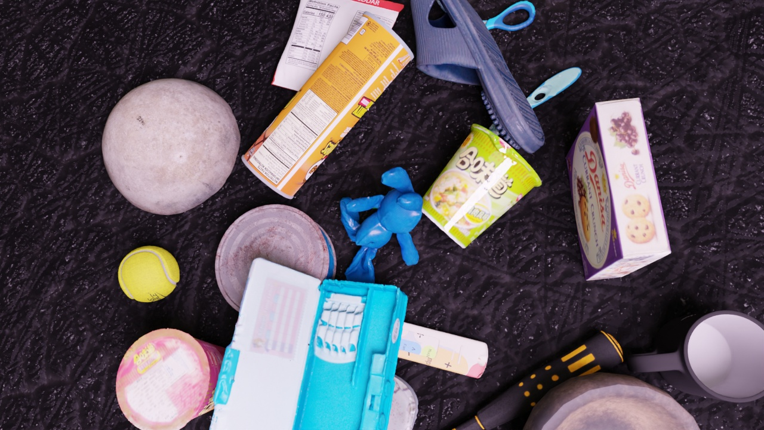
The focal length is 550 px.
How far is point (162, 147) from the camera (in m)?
0.630
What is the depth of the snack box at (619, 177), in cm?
53.7
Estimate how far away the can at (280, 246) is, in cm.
62.7
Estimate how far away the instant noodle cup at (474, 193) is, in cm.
59.3
